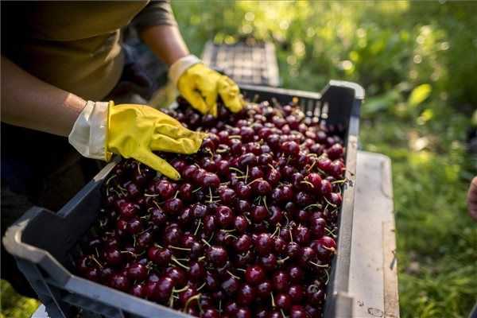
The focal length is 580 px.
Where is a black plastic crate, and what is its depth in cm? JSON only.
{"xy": [244, 61], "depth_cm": 260.0}
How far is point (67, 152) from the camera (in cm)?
159.5
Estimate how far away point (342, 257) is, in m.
1.26
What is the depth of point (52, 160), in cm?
156.8
